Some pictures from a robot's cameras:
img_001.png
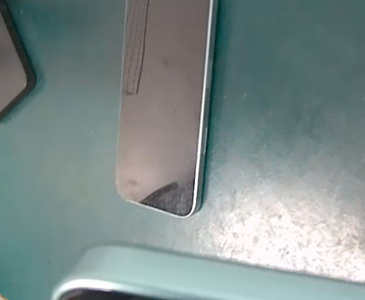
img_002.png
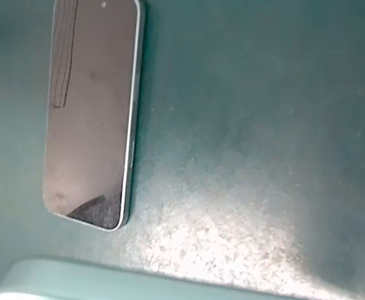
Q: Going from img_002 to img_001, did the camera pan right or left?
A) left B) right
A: A
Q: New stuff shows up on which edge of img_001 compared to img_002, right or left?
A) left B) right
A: A
